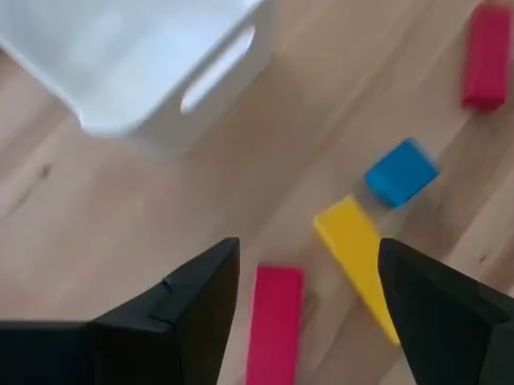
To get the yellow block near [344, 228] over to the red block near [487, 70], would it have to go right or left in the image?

right

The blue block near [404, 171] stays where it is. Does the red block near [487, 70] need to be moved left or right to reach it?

left

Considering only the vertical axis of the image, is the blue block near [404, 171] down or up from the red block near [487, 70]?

down

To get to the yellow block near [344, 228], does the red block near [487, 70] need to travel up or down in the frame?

down

